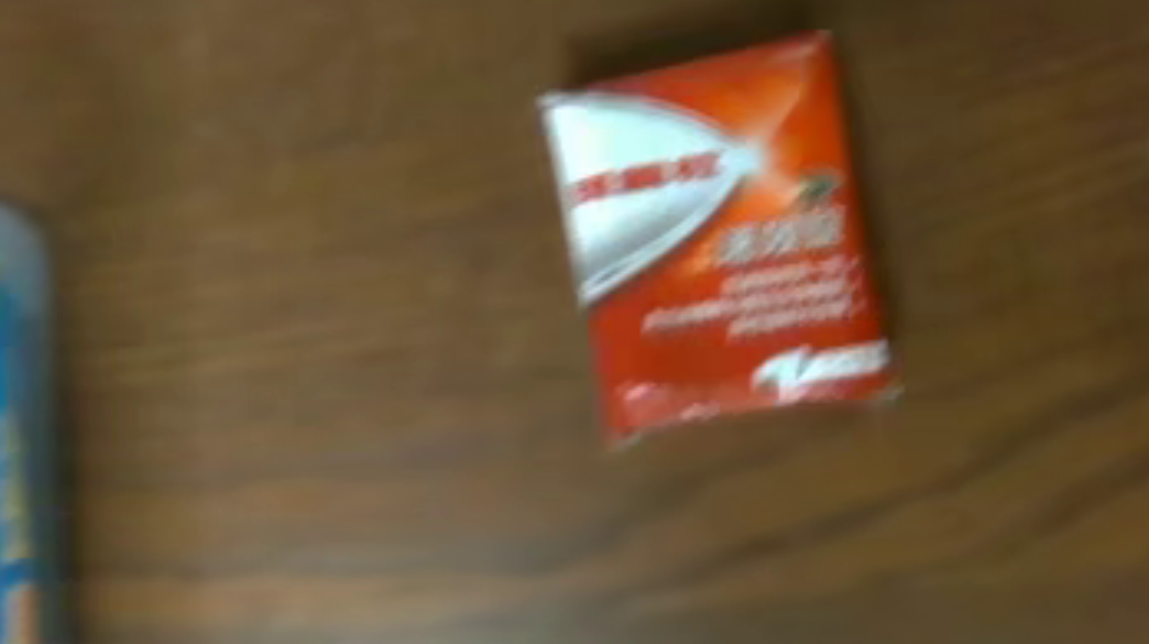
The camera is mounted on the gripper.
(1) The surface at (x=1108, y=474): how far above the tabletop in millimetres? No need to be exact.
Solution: 0mm
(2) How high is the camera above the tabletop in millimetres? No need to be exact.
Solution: 290mm
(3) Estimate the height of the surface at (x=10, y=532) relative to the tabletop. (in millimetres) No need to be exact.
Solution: 24mm
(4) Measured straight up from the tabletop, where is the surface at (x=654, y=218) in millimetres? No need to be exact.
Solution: 34mm
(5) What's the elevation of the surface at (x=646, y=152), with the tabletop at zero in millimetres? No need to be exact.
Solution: 34mm
